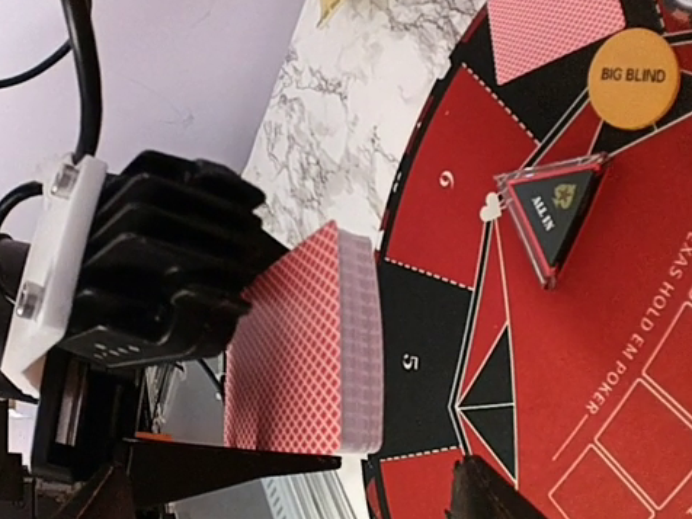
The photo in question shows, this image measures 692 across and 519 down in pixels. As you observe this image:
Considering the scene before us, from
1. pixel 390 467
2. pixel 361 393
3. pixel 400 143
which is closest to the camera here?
pixel 361 393

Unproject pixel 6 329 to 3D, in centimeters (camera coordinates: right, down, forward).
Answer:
(-10.3, 2.3, 12.8)

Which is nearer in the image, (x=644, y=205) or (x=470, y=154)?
(x=644, y=205)

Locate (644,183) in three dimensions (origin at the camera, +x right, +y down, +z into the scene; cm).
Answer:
(13.1, -3.1, 19.2)

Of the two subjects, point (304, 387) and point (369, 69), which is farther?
point (369, 69)

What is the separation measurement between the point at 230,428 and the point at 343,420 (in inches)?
3.21

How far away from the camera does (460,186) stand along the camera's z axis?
0.29m

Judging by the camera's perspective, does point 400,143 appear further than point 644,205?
Yes

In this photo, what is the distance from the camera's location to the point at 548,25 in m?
0.24

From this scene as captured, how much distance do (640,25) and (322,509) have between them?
1.305 feet

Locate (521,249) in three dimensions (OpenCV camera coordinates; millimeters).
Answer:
(91, -5, 252)

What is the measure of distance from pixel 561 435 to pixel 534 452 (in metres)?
0.02

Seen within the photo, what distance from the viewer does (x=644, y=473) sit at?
17.3 cm

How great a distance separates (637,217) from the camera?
0.20 metres

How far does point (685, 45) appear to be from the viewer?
17.3cm

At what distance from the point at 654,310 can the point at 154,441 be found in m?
0.19

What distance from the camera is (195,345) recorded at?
0.251ft

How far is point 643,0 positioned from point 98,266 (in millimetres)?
249

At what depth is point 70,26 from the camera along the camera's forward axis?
0.07m

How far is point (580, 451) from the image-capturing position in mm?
202

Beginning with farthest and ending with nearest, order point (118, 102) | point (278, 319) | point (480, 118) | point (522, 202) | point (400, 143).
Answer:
1. point (118, 102)
2. point (400, 143)
3. point (480, 118)
4. point (522, 202)
5. point (278, 319)

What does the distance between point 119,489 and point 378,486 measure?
27.0 centimetres

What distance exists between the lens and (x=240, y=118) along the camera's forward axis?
63.8 cm
